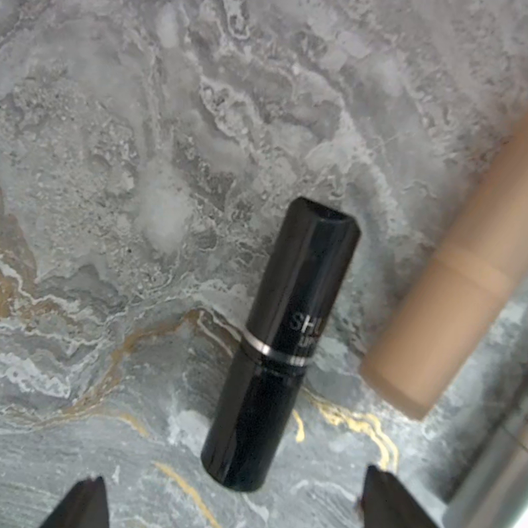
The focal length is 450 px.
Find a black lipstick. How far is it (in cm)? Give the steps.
Pixel: (304, 275)
Edges: (221, 485), (330, 206)
Apparent size = sqrt((330 - 221)**2 + (485 - 206)**2) = 300 px
Actual size ~ 7.5 cm
Depth = focal length * actual size / apparent size = 450 * 7.5 / 300 = 11.2 cm
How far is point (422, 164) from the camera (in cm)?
12.0
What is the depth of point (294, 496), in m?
0.137
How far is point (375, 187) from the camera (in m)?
0.122
